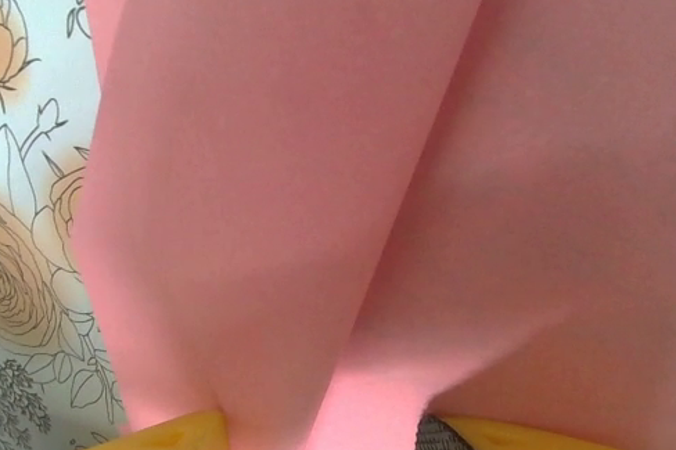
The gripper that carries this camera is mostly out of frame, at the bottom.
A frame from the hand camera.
Operator: fingertips to the pink paper at 421,154 under 0.02 m? Return a boolean.
Robot: false
